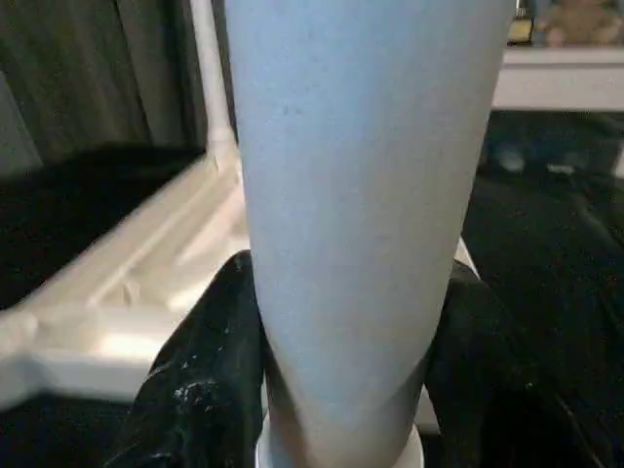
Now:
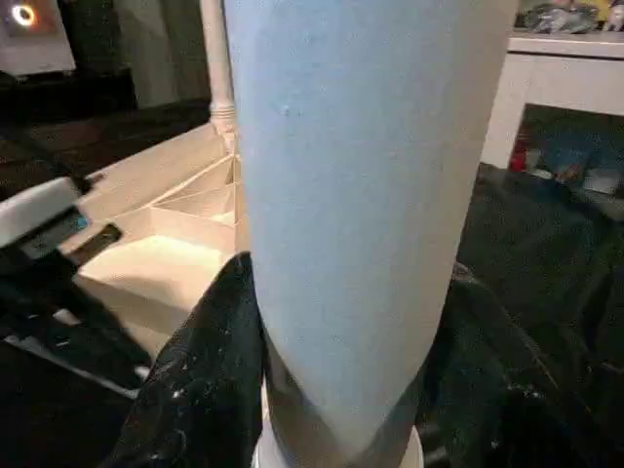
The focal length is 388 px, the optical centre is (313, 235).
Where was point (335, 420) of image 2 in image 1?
moved
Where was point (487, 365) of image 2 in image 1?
on the gripper
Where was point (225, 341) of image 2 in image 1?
on the gripper
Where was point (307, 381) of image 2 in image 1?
moved
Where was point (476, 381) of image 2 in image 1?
on the gripper
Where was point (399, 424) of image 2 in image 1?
on the gripper
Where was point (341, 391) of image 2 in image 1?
moved
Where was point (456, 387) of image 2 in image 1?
on the gripper
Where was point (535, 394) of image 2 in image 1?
on the gripper
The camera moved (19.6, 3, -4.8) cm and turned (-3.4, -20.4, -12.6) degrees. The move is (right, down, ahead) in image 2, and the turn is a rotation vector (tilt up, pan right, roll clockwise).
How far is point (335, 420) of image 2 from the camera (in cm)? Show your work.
Match in image 1: it moved, so can't triangulate
Estimated depth ~ 7.4 cm
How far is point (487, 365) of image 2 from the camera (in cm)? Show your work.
Match in image 1: it moves with the camera, so can't triangulate
Estimated depth ~ 5.8 cm
